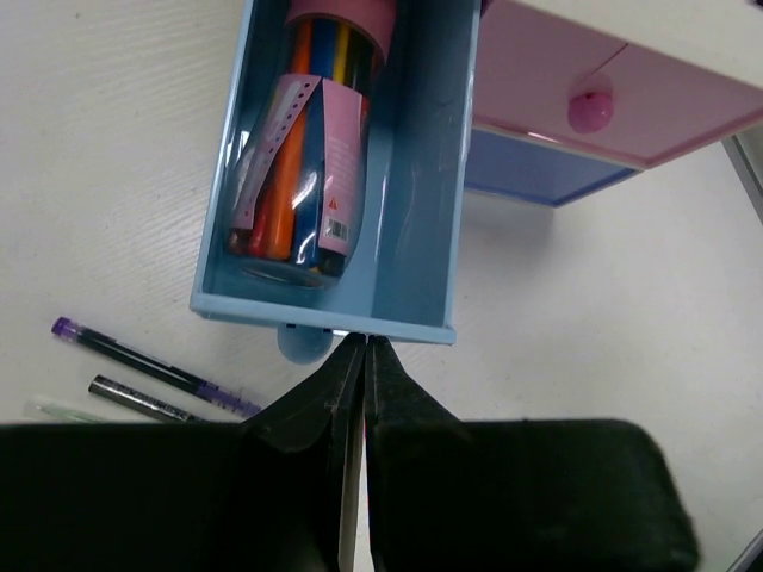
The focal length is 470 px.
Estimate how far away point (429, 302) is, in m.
0.15
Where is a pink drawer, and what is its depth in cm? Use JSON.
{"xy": [539, 60], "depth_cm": 18.1}
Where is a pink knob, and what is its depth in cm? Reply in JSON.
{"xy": [591, 110], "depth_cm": 20.5}
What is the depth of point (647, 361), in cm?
35.8
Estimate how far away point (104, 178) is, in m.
0.25
